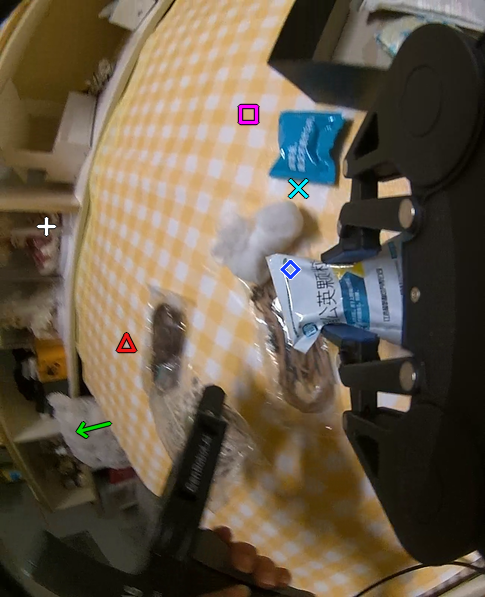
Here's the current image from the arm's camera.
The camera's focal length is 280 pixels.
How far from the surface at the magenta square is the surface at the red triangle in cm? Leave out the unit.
35.9
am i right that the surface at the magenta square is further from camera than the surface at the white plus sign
No.
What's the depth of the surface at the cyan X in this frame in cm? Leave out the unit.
22.0
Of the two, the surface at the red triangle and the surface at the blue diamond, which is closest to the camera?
surface at the blue diamond
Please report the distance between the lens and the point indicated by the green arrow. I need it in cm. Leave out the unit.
56.6
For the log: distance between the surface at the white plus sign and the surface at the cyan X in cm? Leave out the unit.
54.7
